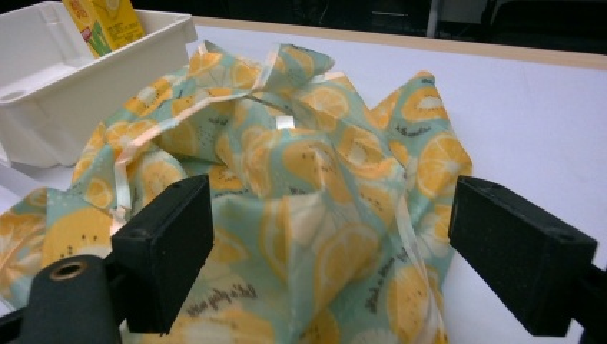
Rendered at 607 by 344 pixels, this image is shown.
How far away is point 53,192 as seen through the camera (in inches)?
5.34

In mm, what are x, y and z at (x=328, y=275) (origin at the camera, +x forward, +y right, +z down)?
(112, 9, 37)

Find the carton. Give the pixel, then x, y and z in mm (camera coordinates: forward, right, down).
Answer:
(108, 25), at (326, -206, -154)

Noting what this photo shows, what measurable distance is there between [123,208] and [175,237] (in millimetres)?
162

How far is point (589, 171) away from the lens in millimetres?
229

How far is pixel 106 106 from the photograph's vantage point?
11.11 inches

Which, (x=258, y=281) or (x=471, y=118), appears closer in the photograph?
(x=258, y=281)

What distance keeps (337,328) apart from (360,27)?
6.101 ft

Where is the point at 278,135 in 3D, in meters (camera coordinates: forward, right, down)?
(0.167, -0.013, -0.019)

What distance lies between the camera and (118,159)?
0.212 meters

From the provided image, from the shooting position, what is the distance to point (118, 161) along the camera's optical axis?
21.2cm

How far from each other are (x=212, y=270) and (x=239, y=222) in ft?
0.077

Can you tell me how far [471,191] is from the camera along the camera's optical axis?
8.7 centimetres

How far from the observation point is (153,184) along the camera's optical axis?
0.207m

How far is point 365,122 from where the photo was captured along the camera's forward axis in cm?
22.4

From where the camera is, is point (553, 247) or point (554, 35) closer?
point (553, 247)

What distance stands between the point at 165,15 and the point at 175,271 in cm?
36.5

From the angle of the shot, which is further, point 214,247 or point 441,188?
point 441,188
